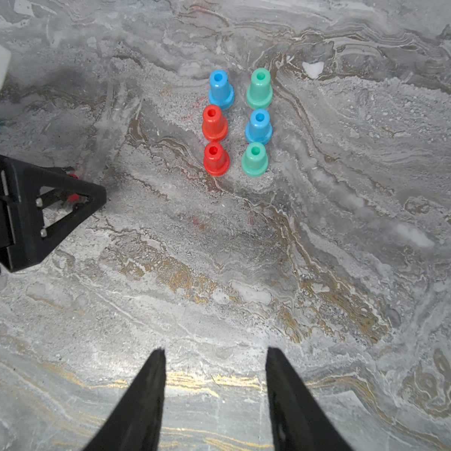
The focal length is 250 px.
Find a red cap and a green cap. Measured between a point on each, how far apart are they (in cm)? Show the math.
Red cap: pixel (215, 154), depth ≈ 23.2 cm
Green cap: pixel (255, 162), depth ≈ 22.2 cm
Gap across the image ≈ 3.6 cm
Depth gap = 23.2 - 22.2 = 1.0 cm
Distance = √(gap across the image² + depth gap²) = √(3.6² + 1.0²) = 3.7 cm
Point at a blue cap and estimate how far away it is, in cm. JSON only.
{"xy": [220, 88], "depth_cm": 23.4}
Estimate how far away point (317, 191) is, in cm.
24.4
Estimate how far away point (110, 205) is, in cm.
26.5
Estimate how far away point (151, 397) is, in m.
0.076
